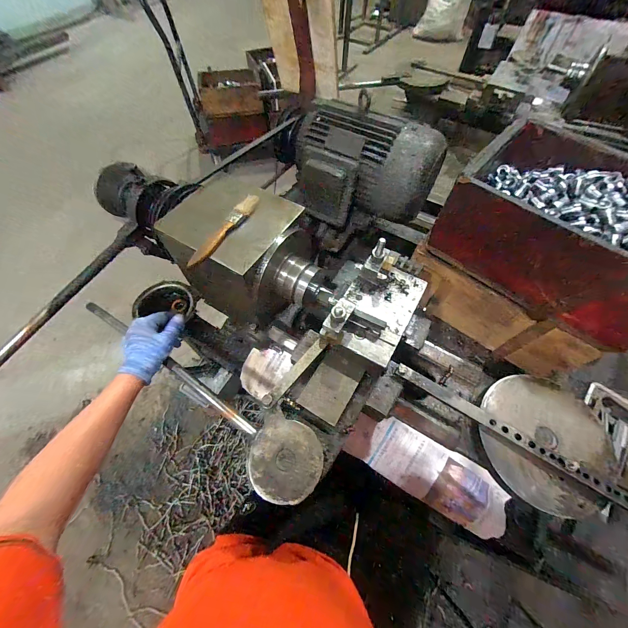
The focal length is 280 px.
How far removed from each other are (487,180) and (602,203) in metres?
0.165

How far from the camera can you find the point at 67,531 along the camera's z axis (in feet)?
3.543

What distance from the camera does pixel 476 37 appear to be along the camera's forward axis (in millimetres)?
1956

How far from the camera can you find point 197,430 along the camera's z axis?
1229mm

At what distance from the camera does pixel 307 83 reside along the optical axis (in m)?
0.795

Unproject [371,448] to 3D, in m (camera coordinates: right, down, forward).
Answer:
(0.107, 0.250, 0.528)

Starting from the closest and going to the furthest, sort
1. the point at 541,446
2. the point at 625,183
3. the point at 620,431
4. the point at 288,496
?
the point at 288,496 → the point at 541,446 → the point at 625,183 → the point at 620,431

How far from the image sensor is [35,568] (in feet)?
0.787

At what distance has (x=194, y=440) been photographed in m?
1.209

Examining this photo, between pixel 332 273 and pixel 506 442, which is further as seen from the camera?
pixel 332 273

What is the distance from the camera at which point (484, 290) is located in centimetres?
54.7

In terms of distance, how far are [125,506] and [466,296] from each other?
1434 mm

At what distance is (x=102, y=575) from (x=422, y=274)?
149.3 centimetres

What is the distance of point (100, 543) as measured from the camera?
107.3cm

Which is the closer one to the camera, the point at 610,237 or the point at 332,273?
the point at 610,237

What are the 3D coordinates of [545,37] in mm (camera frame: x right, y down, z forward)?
(1489, -1776, 1821)

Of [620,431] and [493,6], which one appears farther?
[493,6]

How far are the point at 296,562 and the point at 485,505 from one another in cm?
31.9

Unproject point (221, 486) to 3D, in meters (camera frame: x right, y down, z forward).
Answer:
(-0.365, 0.677, 1.113)

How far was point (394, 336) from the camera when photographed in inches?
17.09

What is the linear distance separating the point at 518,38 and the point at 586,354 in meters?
2.507

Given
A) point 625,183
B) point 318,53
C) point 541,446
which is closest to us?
point 541,446

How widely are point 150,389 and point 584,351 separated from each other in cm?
147.9
